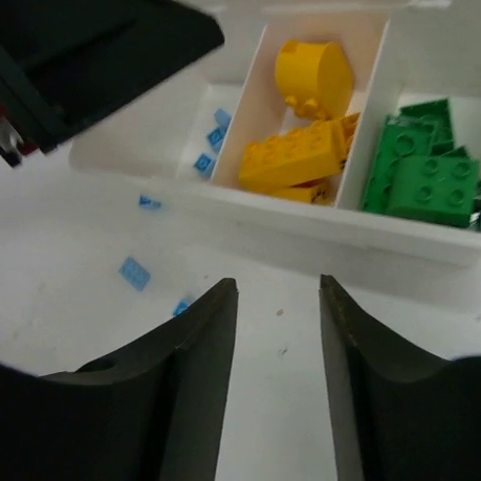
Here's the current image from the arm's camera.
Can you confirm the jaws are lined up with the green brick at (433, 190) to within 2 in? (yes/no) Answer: No
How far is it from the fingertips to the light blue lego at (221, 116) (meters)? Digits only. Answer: 0.228
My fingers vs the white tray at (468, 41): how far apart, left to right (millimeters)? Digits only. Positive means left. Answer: -110
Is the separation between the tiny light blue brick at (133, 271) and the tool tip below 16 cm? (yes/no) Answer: No
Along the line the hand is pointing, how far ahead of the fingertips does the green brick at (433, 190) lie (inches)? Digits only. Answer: 3.0
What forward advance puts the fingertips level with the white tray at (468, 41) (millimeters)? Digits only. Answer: 159
